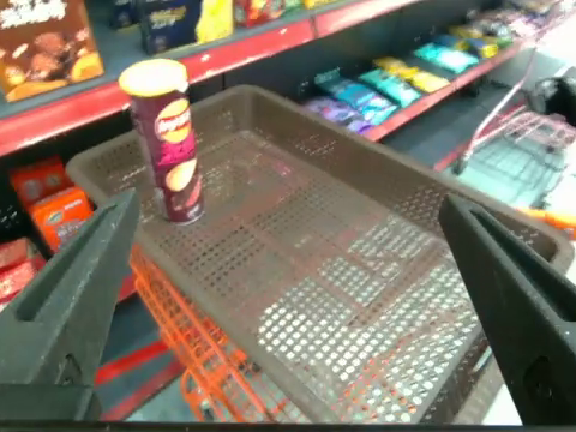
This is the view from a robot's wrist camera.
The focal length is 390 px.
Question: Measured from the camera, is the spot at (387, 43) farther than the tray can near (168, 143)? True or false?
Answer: True

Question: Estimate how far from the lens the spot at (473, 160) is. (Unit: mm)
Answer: Roughly 1653 millimetres

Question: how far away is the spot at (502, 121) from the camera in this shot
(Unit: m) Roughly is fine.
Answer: Roughly 1.74 metres

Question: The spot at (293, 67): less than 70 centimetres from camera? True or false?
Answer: False

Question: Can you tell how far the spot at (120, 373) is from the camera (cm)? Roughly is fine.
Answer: Roughly 100 centimetres

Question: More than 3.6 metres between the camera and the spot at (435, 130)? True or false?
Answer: False

